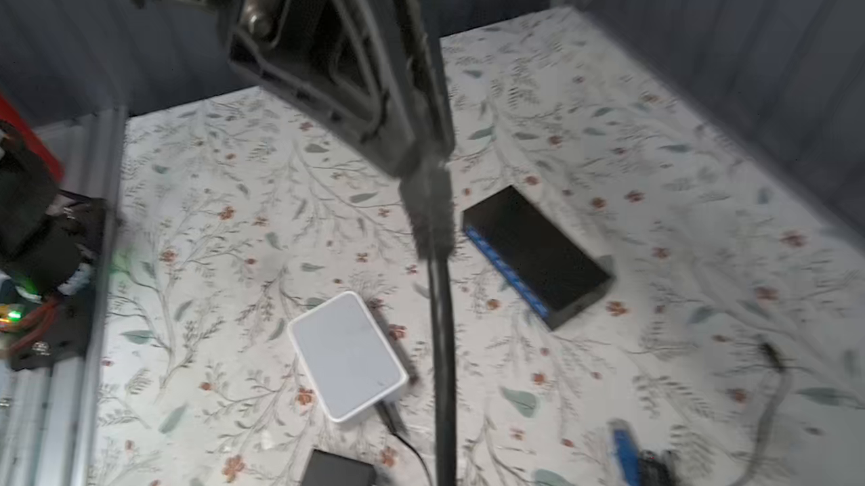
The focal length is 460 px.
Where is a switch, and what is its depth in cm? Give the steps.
Position in the image: (538, 256)
Opposite edges: (481, 200), (587, 307)
Span in the image = √((587 - 481)² + (307 - 200)²) = 151 px
Real span ≈ 14.4 cm
Distance from the camera = focal length · real span / span in the image = 460 · 14.4 / 151 = 43.9 cm
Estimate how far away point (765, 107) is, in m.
0.52
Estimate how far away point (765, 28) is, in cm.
49.9
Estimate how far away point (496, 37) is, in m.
0.70
